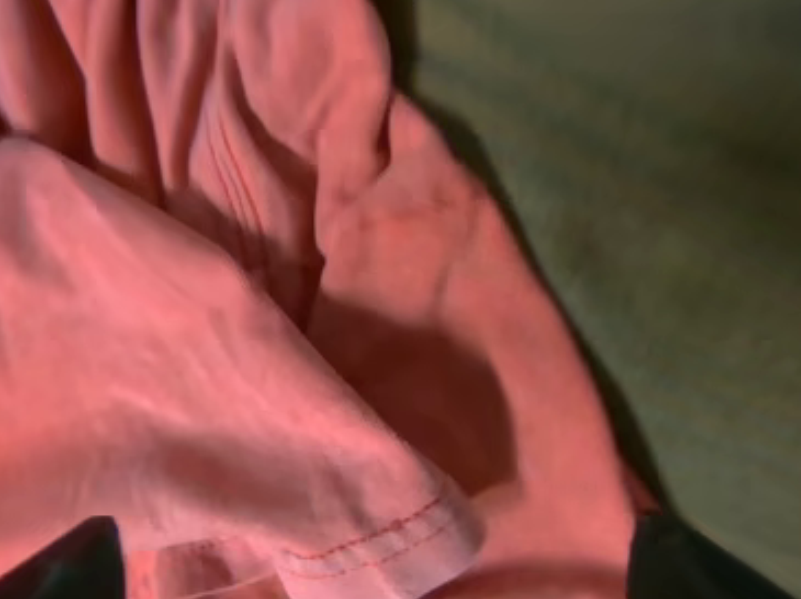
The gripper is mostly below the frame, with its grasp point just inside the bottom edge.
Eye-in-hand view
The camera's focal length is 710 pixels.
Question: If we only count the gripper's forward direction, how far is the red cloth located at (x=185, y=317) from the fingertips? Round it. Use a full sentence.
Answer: The remaining forward travel before the fingers are even with the red cloth is 9 cm.

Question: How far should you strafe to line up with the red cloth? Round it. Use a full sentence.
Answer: Measured left/right from the fingertips, the red cloth sits 5 cm left.

